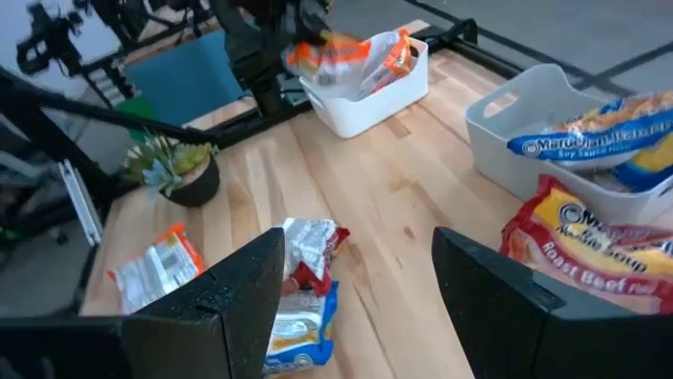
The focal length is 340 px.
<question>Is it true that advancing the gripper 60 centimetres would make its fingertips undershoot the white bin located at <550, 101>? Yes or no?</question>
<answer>no</answer>
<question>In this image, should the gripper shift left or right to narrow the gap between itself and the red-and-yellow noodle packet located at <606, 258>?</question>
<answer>right</answer>
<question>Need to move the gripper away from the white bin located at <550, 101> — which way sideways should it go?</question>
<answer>left</answer>
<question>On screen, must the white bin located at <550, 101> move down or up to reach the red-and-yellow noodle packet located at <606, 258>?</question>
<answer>down</answer>
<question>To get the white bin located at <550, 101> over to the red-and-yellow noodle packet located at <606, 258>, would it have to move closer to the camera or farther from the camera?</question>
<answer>closer</answer>
